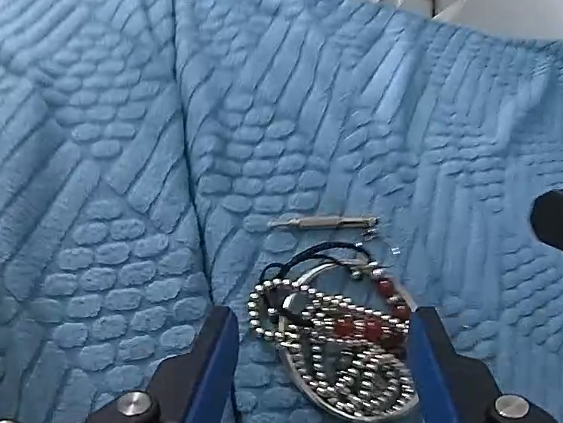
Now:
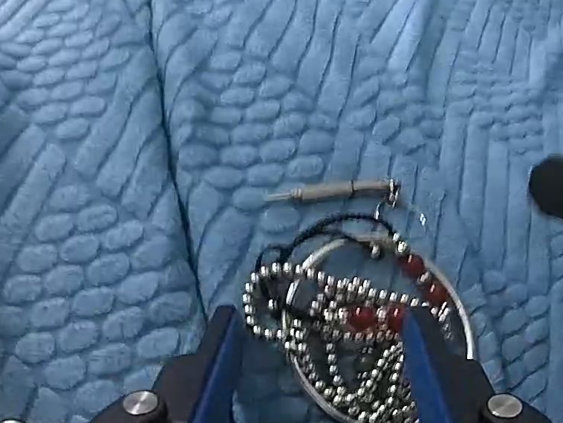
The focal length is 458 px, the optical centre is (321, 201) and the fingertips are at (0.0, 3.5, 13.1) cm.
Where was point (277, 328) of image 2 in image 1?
[275, 330]
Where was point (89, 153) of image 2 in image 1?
[121, 171]
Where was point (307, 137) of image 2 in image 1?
[305, 175]
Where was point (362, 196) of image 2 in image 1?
[347, 228]
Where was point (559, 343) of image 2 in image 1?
[504, 362]
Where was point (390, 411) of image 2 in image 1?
[363, 402]
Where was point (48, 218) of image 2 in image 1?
[84, 224]
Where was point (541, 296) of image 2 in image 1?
[491, 321]
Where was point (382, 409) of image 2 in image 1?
[356, 401]
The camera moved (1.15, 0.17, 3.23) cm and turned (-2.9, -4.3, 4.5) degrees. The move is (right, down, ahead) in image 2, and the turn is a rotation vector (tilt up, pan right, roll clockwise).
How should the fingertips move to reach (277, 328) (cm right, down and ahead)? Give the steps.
In image 1: (275, 330)
Lens distortion: small
Without the rotation = (275, 330) rotated by (2.9, 4.3, -4.5) degrees = (319, 307)
Parallax in x = 319 - 277 = 42 px
Pixels from centre = 319 - 321 = -2 px
Depth = (focal length × move right - pixels from centre × move ahead) / parallax = (458 × 1.15 - (-2) × 3.23) / 42 = (526.7 - (-6.46)) / 42 = 533.16 / 42 = 12.7 cm
Right of the camera = (x - centre x) × depth / focal length = (277 - 321) × 12.7 / 458 = -1.2 cm
Down from the camera = (y - centre y) × depth / focal length = (328 - 201) × 12.7 / 458 = 3.5 cm
Offset = (right, down, depth) - fingertips = (-1.2, 3.5, 12.7) - (0.0, 3.5, 13.1) = (-1.2, 0.0, -0.4) cm
If I closed now, would that point be between the fingertips? yes
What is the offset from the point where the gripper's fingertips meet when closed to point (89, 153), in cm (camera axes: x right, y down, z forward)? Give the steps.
In image 1: (121, 171)
Lens distortion: too large to triangulate
Depth ≈ 13.8 cm
Right of the camera ≈ -7.7 cm
Down from the camera ≈ -1.6 cm
Offset = (right, down, depth) - fingertips = (-7.7, -1.6, 13.8) - (0.0, 3.5, 13.1) = (-7.7, -5.1, 0.7) cm
If I closed now, would that point be between the fingertips? no
